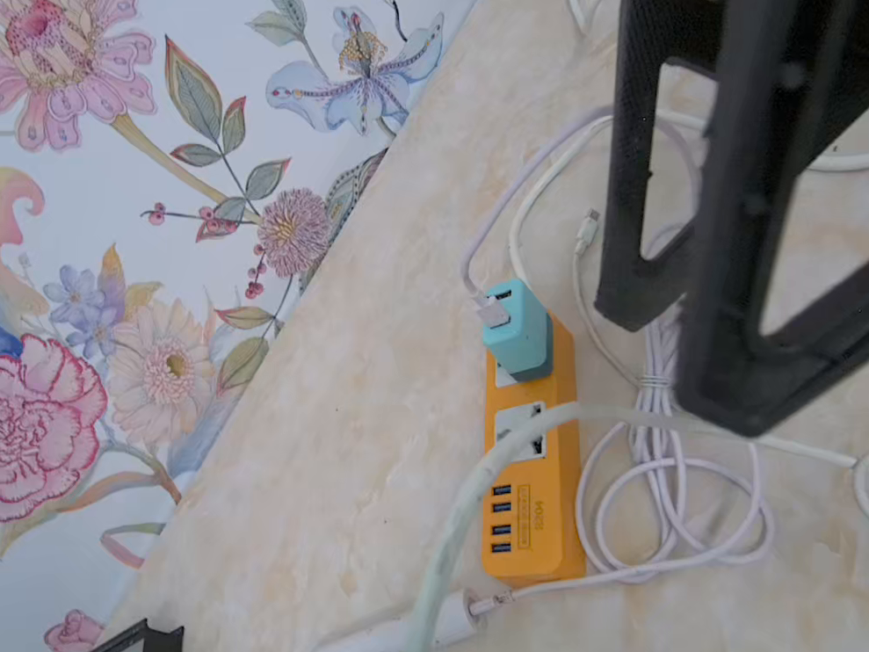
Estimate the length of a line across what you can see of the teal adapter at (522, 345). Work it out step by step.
True size: about 5.5 cm
Opposite edges: (500, 286), (535, 379)
Size in the image = sqrt((535 - 500)^2 + (379 - 286)^2) = 99 px
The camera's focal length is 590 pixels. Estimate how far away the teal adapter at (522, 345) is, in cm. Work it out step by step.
Depth = focal length * true size / size in the image = 590 * 5.5 / 99 = 32.8 cm
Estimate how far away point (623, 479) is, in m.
0.331
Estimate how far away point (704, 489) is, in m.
0.304
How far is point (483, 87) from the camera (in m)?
0.583
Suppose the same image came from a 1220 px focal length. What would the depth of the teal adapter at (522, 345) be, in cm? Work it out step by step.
Depth = focal length * true size / size in the image = 1220 * 5.5 / 99 = 67.8 cm
